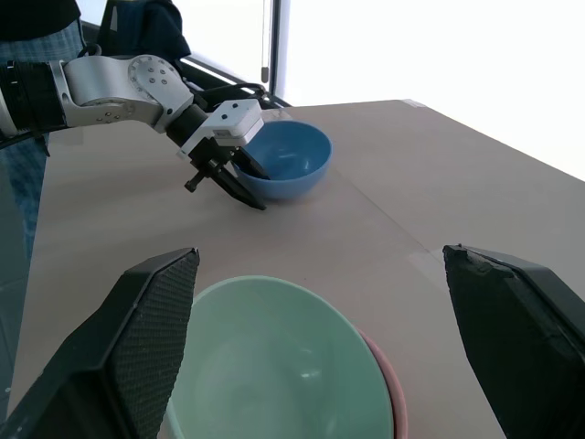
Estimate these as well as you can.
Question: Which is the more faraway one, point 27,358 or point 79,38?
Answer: Point 79,38.

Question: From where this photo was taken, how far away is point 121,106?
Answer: About 32.4 cm.

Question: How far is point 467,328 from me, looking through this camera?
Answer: About 8.8 cm.

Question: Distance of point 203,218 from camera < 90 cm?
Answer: Yes.

